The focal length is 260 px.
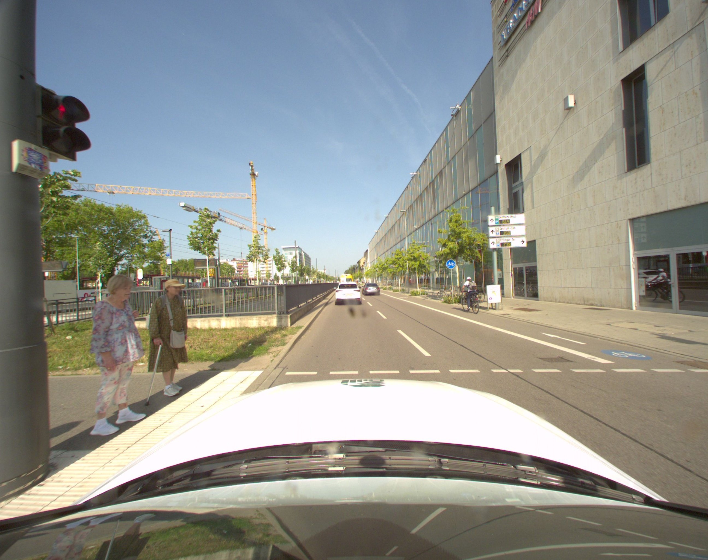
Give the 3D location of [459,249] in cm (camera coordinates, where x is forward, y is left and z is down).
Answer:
(1817, -691, -198)

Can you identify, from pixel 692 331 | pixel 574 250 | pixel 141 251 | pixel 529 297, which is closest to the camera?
pixel 692 331

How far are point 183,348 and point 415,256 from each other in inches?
985

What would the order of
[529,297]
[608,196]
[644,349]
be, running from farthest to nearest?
[529,297], [608,196], [644,349]

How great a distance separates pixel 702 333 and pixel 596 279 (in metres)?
5.69

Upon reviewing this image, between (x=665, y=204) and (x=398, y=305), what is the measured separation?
1307cm

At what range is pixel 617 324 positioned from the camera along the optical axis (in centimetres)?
839

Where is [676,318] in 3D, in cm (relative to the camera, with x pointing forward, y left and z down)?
(848, -1018, 127)

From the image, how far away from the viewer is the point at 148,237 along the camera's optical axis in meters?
55.1

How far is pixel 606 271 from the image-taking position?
1143 centimetres

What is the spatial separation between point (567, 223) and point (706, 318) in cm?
646

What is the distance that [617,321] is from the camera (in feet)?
28.9

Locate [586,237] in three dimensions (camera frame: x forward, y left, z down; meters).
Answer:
(12.31, -10.55, -1.86)

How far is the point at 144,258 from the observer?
48.6 meters

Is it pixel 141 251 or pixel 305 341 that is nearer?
pixel 305 341

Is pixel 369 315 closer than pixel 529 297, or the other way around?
pixel 369 315

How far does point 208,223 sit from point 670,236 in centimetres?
2221

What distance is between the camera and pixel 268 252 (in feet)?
91.4

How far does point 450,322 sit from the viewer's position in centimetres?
1048

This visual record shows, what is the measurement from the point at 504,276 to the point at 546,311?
22.6ft

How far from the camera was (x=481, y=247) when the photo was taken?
741 inches

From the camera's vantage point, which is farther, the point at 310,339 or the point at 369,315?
the point at 369,315

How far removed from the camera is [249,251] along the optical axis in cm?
2725
